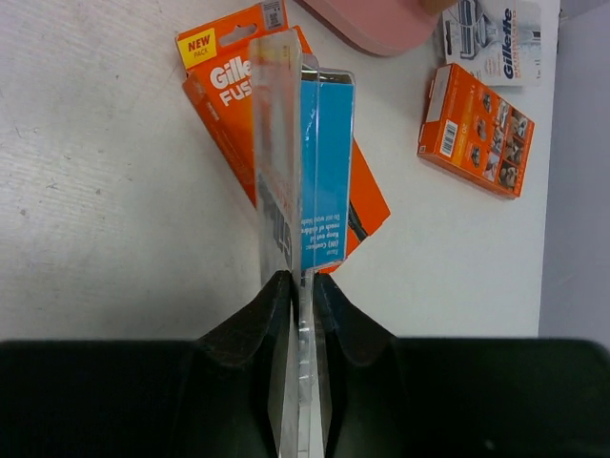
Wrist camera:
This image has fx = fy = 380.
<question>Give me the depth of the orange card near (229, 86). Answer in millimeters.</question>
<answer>255 millimeters</answer>
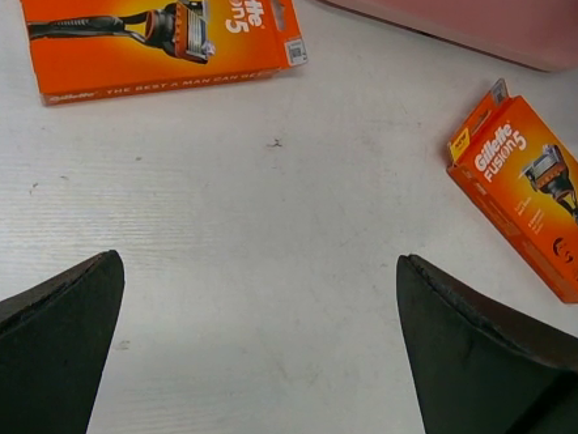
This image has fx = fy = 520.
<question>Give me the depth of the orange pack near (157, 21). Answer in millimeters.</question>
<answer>358 millimeters</answer>
